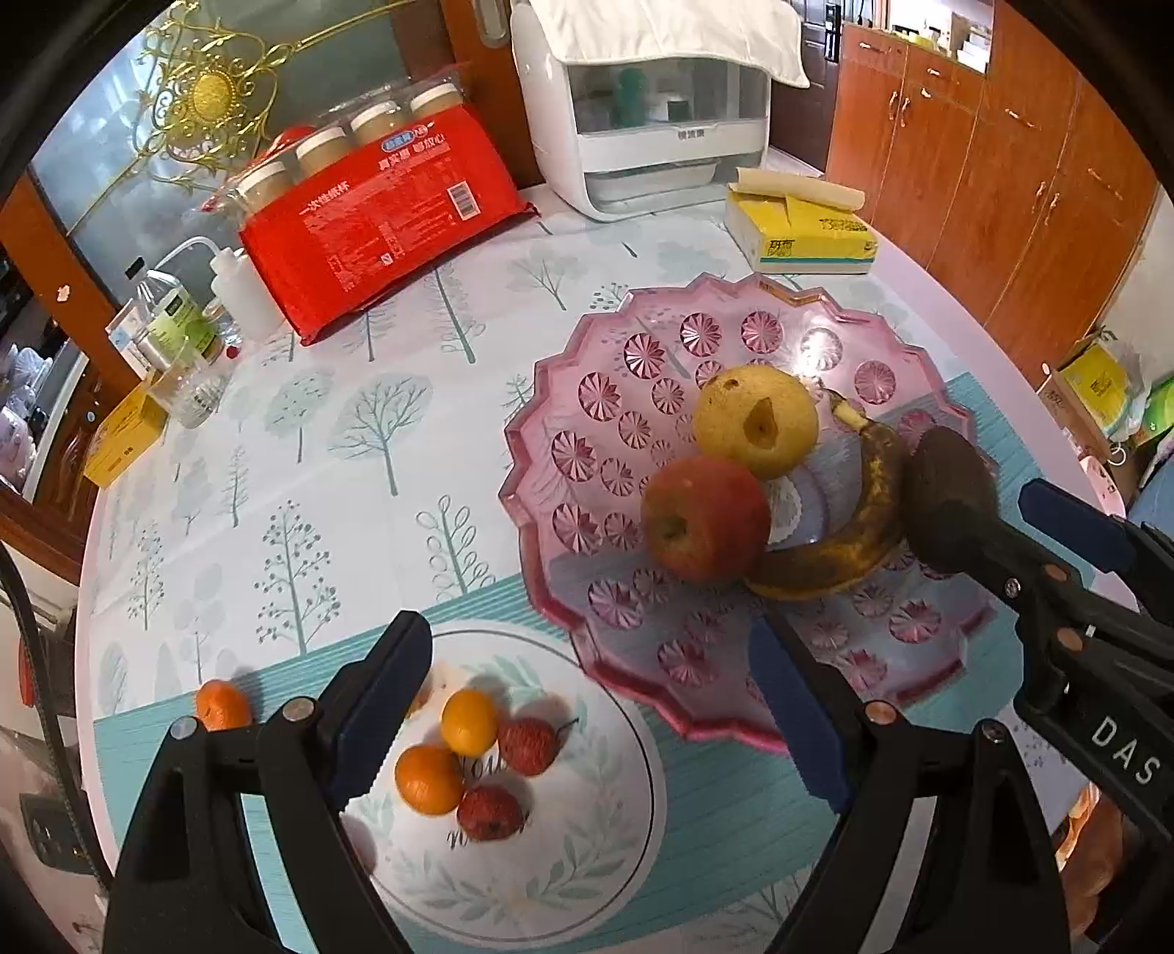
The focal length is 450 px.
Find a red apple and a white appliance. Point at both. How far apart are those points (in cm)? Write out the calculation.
Red apple: at (703, 511), depth ~ 19.4 cm
White appliance: at (654, 133), depth ~ 32.6 cm
Offset across the image ~ 35.6 cm
Depth offset = 32.6 - 19.4 = 13.2 cm
Distance = sqrt(offset across the image**2 + depth offset**2) = sqrt(35.6**2 + 13.2**2) = 38.0 cm
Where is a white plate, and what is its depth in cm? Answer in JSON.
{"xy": [552, 882], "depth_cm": 17.5}
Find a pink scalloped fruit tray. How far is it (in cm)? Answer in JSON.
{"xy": [609, 409], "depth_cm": 26.1}
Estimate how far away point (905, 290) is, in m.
0.345
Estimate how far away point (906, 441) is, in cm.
22.4
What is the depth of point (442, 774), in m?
0.183
